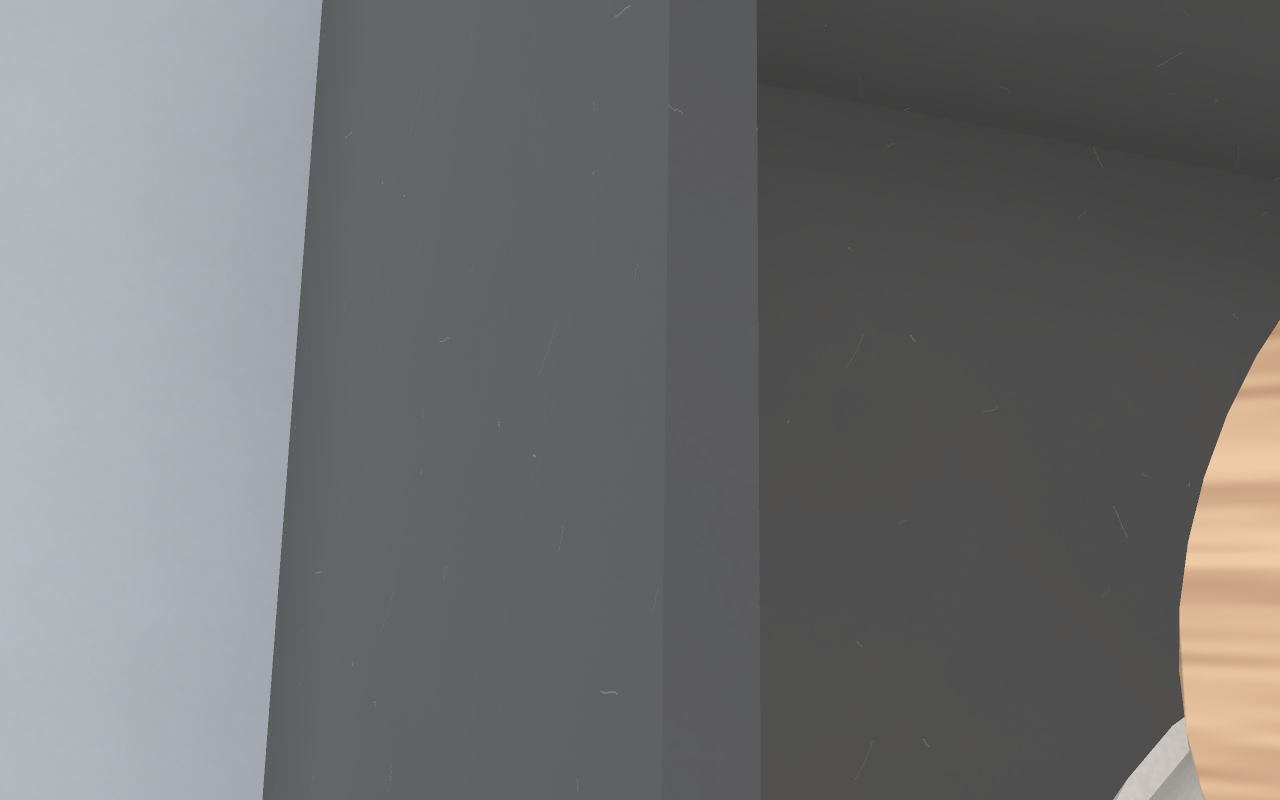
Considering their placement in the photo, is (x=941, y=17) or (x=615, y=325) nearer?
(x=615, y=325)

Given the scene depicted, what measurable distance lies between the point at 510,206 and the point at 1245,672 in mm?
85

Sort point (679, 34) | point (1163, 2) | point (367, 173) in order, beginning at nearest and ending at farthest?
1. point (679, 34)
2. point (367, 173)
3. point (1163, 2)

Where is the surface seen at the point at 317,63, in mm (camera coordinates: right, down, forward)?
(-47, -49, 437)

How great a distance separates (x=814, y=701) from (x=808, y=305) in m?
0.062

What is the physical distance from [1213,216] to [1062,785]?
0.339ft

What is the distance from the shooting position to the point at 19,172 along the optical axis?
0.414m

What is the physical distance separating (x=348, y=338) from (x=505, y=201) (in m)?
0.082

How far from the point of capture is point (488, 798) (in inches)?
10.45

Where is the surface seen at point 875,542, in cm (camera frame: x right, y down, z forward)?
(3.4, 2.0, 42.7)

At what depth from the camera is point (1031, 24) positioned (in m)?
0.441

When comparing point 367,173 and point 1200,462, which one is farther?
point 1200,462

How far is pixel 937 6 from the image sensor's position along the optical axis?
1.435 feet

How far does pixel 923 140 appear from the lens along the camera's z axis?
461 mm

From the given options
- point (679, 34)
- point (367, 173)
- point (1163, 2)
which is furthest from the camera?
point (1163, 2)

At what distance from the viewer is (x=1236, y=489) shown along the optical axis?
0.887ft

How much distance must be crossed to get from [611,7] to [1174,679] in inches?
7.83

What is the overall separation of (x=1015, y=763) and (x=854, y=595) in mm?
32

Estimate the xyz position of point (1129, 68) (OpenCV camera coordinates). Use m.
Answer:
(0.074, -0.050, 0.451)

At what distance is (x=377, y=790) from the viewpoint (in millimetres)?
314

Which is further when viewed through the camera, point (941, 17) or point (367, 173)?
point (941, 17)

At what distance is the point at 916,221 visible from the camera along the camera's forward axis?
454 mm

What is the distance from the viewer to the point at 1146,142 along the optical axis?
469mm
